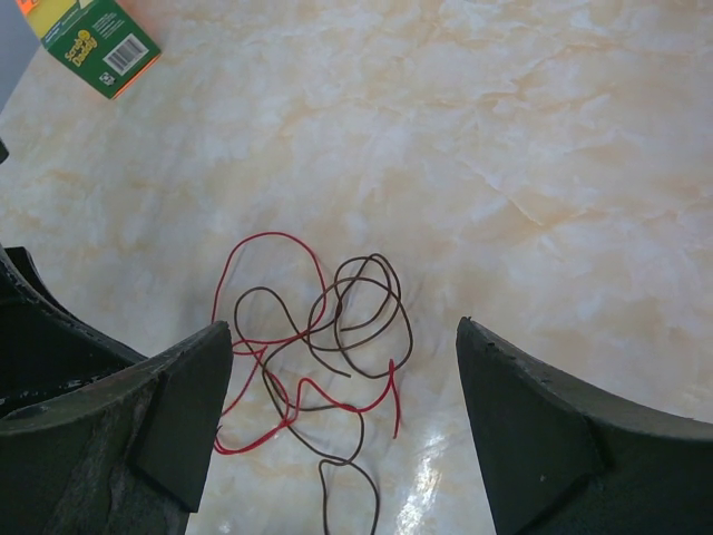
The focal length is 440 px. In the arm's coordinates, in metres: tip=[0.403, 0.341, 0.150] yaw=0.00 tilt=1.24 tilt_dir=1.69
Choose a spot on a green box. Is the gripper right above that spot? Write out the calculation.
Green box: pixel (97, 41)
Going straight down, the gripper lands at: (415, 374)
Gap right in the picture ~ -0.258 m
Gap up in the picture ~ 0.286 m
Picture right, in the arm's axes = (cos(yaw), sin(yaw)) = (cos(0.00), sin(0.00)) = (1.000, 0.000)
Picture up, in the arm's axes = (-sin(yaw), cos(yaw)) = (0.000, 1.000)
Move = gap right * picture right + gap up * picture up = -0.258 * (1.000, 0.000) + 0.286 * (0.000, 1.000) = (-0.258, 0.286) m
Target = tip + move = (0.403, 0.341) + (-0.258, 0.286) = (0.145, 0.627) m
Length of the move = sqrt((-0.258)**2 + 0.286**2) = 0.385 m
Lined up (within 0.02 m)? 0.385 >= 0.02, so no
